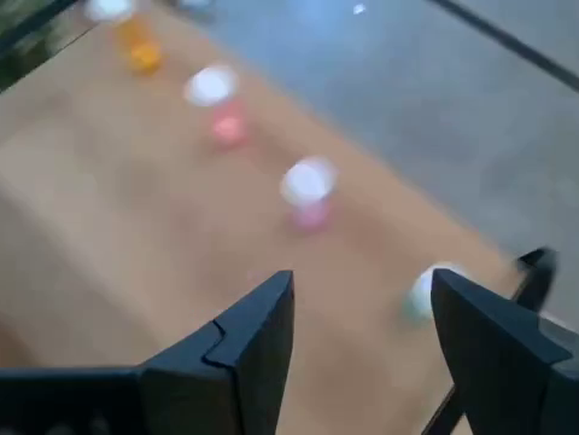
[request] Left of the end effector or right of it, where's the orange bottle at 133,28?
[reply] Left
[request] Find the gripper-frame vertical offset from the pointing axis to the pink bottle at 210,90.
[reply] Up: 4.5 cm
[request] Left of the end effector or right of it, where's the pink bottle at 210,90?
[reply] Left
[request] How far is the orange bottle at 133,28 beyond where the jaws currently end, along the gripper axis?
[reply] 22.1 cm
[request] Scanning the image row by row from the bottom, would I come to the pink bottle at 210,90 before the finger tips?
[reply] No
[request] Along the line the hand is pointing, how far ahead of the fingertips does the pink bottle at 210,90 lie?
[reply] 16.4 cm
